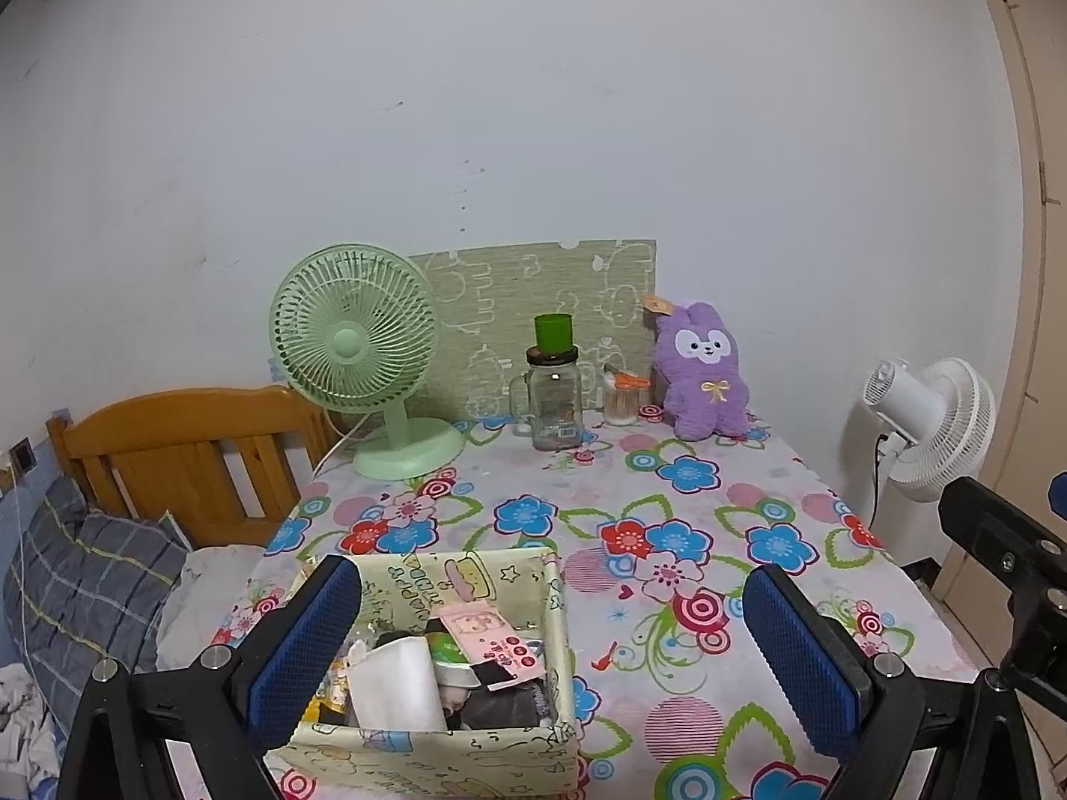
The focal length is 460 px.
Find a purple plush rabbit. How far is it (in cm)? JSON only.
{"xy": [706, 374], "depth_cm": 64.7}
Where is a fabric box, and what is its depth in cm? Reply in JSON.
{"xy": [425, 759], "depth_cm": 19.1}
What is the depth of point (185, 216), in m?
0.579
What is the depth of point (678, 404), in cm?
66.4
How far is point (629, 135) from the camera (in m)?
0.604
